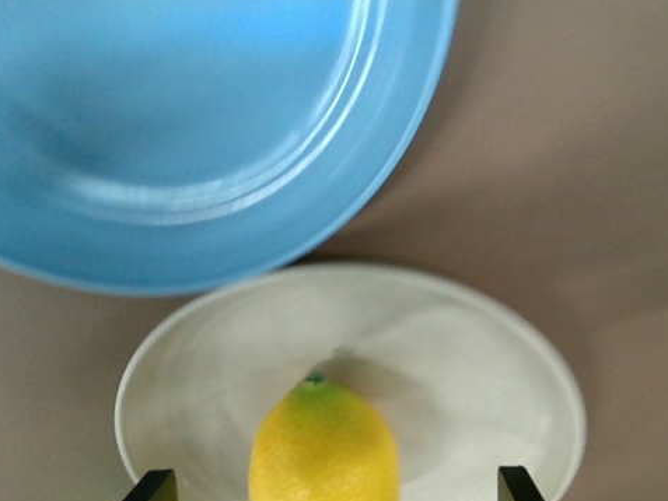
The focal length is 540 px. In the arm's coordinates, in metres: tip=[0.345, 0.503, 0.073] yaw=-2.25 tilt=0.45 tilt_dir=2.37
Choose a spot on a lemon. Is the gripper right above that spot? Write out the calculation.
Lemon: at (324, 483)
Where the gripper would land: (353, 349)
Offset right in the image: about -0.008 m
Offset up in the image: about -0.025 m
Image right, in the arm's axes = (cos(yaw), sin(yaw)) = (cos(-2.25), sin(-2.25)) = (-0.628, -0.778)
Image up, in the arm's axes = (-sin(yaw), cos(yaw)) = (0.778, -0.628)
Move = offset right * image right + offset up * image up = -0.008 * (-0.628, -0.778) + (-0.025) * (0.778, -0.628) = (-0.014, 0.022) m
New position = tip + move = (0.345, 0.503) + (-0.014, 0.022) = (0.331, 0.525) m
Distance to move = sqrt((-0.014)^2 + 0.022^2) = 0.026 m
Lined up (within 0.02 m)? 0.026 >= 0.02, so no
